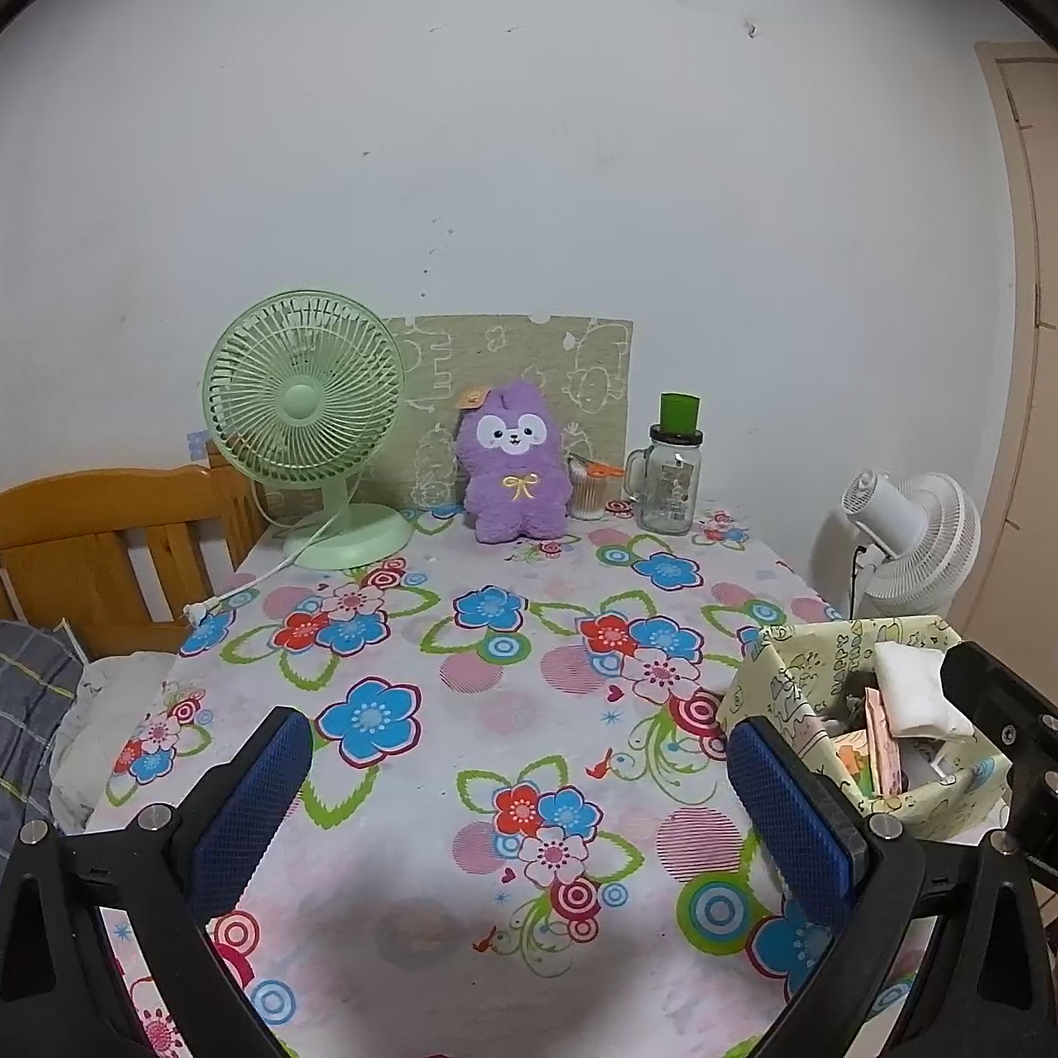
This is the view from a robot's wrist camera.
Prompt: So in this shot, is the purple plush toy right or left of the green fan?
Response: right

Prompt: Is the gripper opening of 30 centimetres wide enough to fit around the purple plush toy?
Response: Yes

